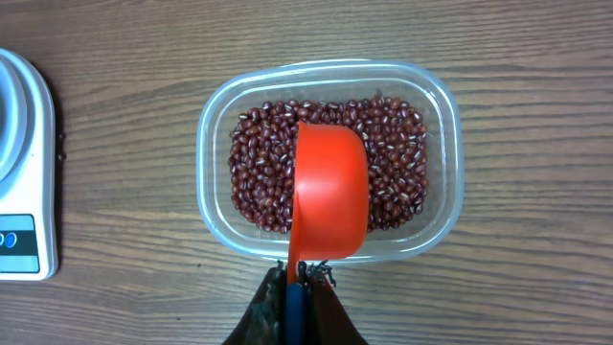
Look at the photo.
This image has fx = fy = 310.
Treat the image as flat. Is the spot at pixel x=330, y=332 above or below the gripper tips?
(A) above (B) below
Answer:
B
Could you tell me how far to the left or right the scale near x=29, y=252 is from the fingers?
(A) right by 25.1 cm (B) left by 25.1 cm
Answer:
B
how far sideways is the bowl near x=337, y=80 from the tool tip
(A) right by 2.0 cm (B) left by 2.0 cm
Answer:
A
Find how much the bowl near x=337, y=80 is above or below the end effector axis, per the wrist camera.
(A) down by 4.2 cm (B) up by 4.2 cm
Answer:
B
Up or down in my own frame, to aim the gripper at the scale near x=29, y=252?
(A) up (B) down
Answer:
B
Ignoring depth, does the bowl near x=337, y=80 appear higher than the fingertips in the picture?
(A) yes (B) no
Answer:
A
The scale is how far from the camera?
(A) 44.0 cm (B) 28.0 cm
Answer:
B
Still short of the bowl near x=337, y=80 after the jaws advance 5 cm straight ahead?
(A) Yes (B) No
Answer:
A
